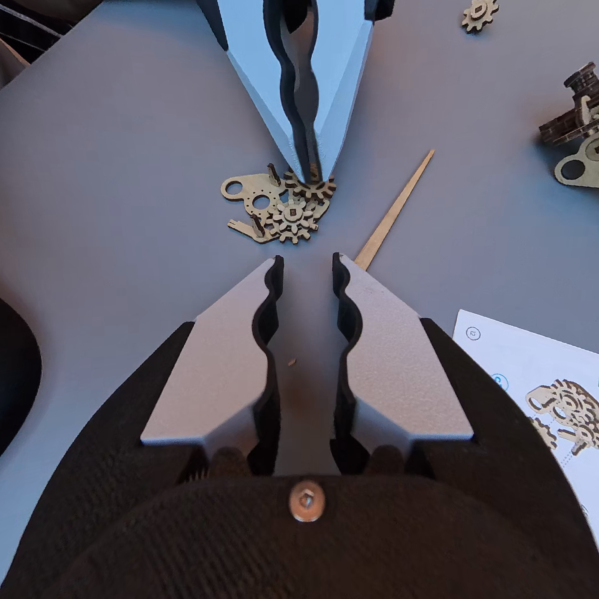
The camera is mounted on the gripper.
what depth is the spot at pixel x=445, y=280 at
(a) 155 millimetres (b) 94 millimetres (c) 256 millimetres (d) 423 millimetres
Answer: a
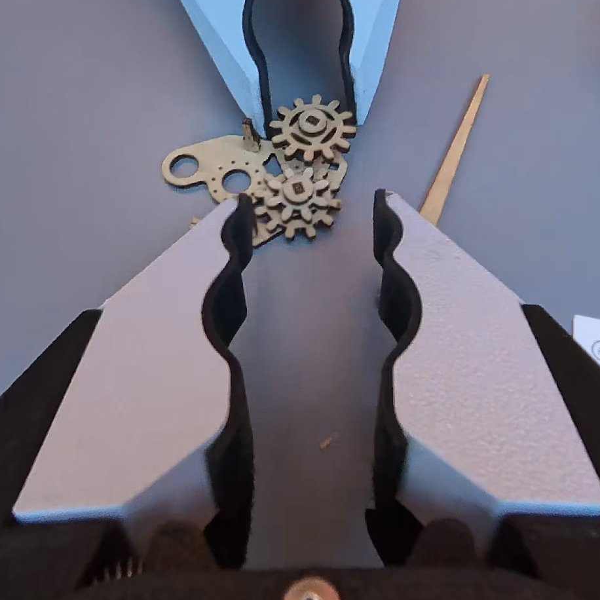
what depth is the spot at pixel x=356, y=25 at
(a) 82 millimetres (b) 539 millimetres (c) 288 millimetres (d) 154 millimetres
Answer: d
